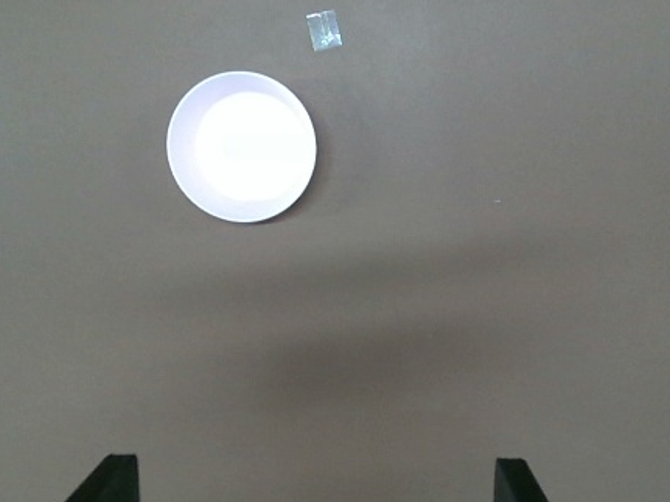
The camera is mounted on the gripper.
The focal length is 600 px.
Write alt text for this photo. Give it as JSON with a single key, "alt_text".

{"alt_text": "Overhead view of a round white dish and a small piece of clear, shiny material on a plain surface, with two dark gripper tips at the bottom edge."}

What depth would a depth sensor at the camera report for point (x=156, y=128)?

523 millimetres

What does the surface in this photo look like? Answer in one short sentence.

It is a plain, flat, grey-brown surface.

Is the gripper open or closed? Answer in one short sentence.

The gripper is open, with its two fingers wide apart.

How far back from the lens is the point seen at (x=241, y=148)?

521 millimetres

